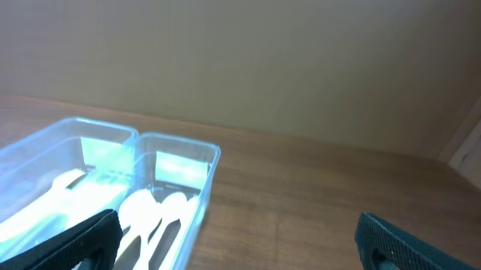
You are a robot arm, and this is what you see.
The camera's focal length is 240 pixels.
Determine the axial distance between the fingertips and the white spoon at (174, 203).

approx. 24.1 centimeters

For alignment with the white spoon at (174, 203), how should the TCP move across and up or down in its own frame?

left by 10.5 centimeters; down by 19.6 centimeters

